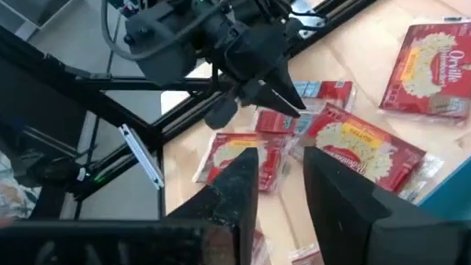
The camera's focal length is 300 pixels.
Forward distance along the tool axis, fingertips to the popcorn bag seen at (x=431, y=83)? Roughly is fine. Approximately 29 centimeters.
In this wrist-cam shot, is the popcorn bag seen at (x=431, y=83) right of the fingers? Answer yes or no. Yes
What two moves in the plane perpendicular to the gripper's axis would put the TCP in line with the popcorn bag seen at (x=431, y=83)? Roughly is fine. 23 centimeters to the right / 5 centimeters down.
